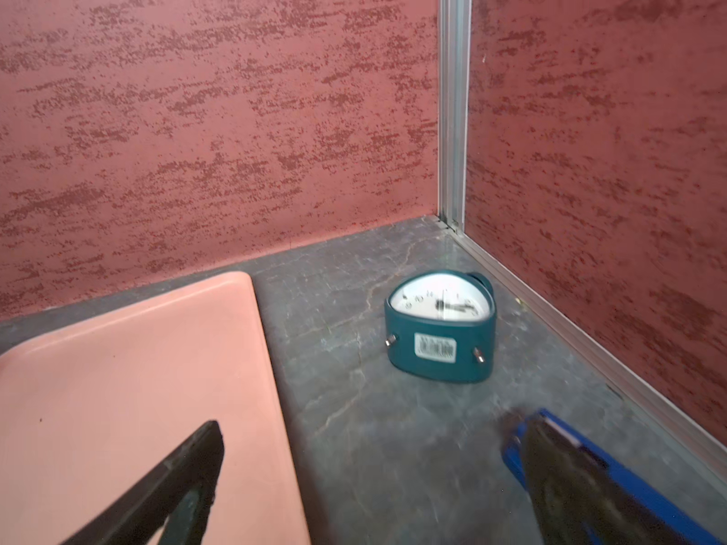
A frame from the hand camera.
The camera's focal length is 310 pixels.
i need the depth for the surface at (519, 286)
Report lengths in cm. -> 40.2
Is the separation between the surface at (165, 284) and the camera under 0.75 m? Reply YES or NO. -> YES.
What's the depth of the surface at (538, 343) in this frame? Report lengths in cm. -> 26.6
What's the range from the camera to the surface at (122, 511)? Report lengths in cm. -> 6.4
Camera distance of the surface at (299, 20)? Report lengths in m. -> 0.365
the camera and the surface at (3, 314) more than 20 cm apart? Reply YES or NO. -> YES.
